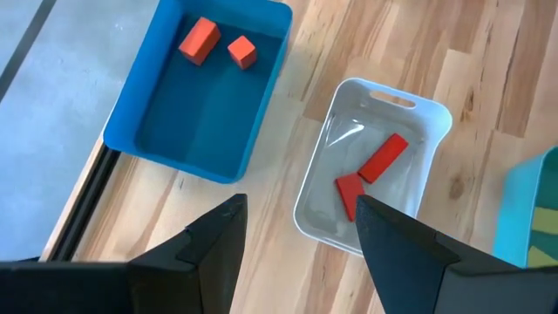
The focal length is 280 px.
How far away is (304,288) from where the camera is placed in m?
0.372

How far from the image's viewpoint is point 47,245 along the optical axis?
401 mm

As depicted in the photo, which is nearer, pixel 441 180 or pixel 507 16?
pixel 441 180

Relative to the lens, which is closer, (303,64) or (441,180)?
(441,180)

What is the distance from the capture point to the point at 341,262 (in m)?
0.375

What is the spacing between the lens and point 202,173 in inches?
14.66

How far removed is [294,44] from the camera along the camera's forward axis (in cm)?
43.5

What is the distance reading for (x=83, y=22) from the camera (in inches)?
57.07

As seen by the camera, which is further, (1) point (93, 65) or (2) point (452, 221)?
(1) point (93, 65)

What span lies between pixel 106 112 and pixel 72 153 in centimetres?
25.0

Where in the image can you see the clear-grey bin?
[432,113]

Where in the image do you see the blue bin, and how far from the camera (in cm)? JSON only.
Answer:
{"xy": [196, 96], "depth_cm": 42.7}

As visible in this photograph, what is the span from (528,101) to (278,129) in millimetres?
358

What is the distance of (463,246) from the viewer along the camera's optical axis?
0.066 metres

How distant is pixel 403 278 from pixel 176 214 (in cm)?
37.5

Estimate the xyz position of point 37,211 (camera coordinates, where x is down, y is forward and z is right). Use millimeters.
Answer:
(238, 1284, -1117)

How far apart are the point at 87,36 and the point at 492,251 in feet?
5.973

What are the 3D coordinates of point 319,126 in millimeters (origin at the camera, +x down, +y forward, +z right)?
(-49, 410, 56)

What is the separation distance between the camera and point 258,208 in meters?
0.394
